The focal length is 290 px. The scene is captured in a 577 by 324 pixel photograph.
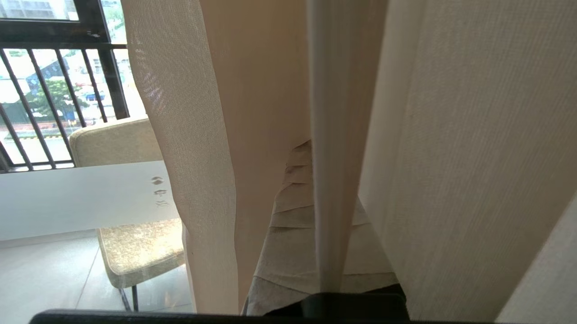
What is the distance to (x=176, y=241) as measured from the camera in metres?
1.247
